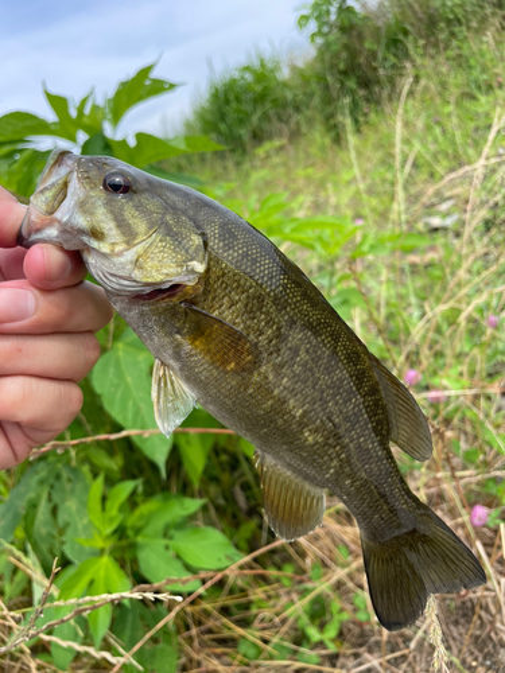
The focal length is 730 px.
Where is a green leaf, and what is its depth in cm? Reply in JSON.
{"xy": [131, 393], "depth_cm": 38.4}
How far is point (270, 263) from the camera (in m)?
0.29
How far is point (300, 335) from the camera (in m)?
0.29
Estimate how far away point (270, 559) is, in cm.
50.6
